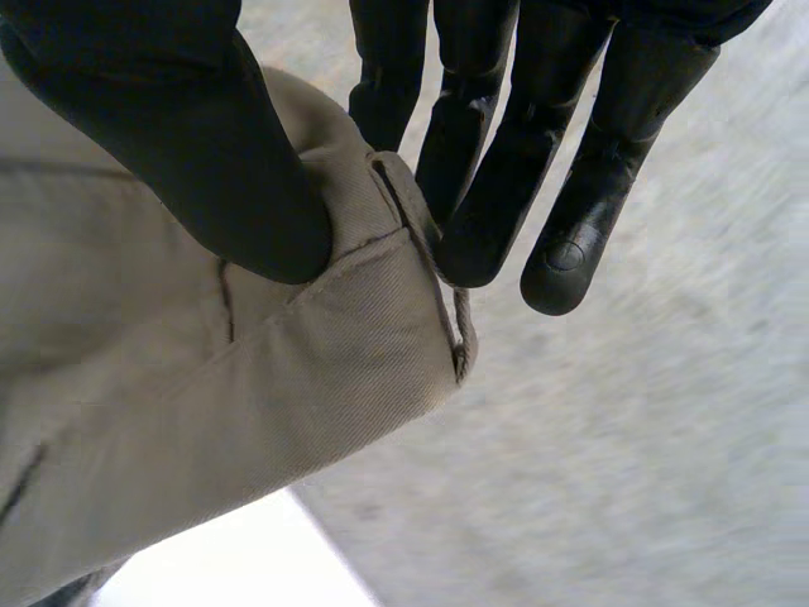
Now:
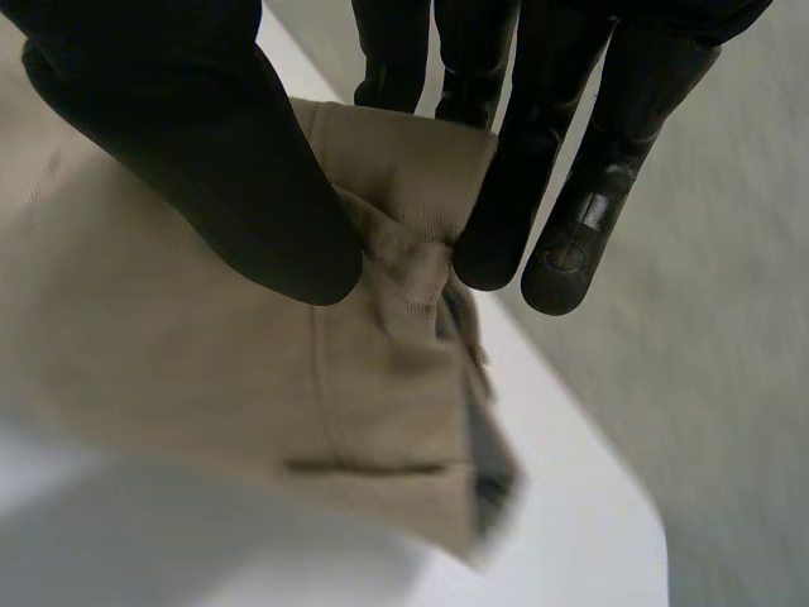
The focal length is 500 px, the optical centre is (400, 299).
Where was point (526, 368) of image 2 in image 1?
out of view
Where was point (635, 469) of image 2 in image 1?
out of view
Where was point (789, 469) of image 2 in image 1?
out of view
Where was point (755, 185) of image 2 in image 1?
[581, 485]
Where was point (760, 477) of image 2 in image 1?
out of view
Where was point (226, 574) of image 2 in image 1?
out of view
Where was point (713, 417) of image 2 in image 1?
out of view
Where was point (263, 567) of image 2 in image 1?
out of view
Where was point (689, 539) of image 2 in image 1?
out of view
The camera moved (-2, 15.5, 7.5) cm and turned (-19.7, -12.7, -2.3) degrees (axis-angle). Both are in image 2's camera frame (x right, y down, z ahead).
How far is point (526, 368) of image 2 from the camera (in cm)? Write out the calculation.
Match in image 1: out of view, so can't triangulate
Estimated depth ≈ 62.8 cm
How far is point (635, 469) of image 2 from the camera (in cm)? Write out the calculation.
Match in image 1: out of view, so can't triangulate
Estimated depth ≈ 64.5 cm
